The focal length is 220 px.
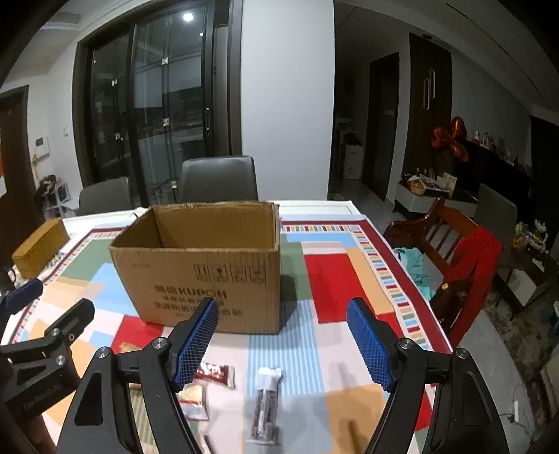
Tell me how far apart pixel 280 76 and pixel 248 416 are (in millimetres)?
1467

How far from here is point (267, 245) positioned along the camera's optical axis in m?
0.373

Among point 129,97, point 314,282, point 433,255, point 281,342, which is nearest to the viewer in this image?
point 281,342

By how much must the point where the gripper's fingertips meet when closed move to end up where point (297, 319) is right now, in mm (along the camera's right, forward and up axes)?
(22, 190, -86)

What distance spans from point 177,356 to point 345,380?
247 millimetres

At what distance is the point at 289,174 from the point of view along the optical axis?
4.554 feet

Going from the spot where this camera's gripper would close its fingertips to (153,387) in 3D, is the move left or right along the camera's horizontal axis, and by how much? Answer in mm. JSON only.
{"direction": "left", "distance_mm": 43}

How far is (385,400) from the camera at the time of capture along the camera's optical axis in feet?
0.643

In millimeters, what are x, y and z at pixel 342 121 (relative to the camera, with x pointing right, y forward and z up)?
(1064, 3299, 2112)

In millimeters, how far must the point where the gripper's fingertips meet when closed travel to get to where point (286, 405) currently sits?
179

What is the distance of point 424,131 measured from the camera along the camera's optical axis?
1.792 meters

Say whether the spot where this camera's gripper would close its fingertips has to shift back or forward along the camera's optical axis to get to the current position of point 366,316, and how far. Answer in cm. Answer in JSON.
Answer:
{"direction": "back", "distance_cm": 3.6}

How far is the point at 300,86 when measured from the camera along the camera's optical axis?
1.070 metres

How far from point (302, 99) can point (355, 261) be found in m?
1.140

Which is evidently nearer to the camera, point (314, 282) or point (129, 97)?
point (314, 282)

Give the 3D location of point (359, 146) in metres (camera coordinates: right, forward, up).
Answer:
(1.239, 3.087, 1.523)

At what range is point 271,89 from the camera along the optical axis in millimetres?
1077

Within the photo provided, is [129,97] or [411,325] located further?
[129,97]

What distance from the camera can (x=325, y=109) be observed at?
1159 mm

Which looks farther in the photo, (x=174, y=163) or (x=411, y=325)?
(x=174, y=163)

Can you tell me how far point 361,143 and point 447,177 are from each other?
1633 millimetres

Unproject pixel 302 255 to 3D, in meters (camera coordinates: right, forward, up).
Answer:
(0.041, 0.462, -0.032)

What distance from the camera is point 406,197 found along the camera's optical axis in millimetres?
2001

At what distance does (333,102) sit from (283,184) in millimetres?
652

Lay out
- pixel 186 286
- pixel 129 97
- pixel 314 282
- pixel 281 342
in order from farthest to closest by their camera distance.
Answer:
pixel 129 97 > pixel 314 282 > pixel 281 342 > pixel 186 286

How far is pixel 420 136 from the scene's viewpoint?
6.035 feet

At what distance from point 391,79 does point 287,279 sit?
2961mm
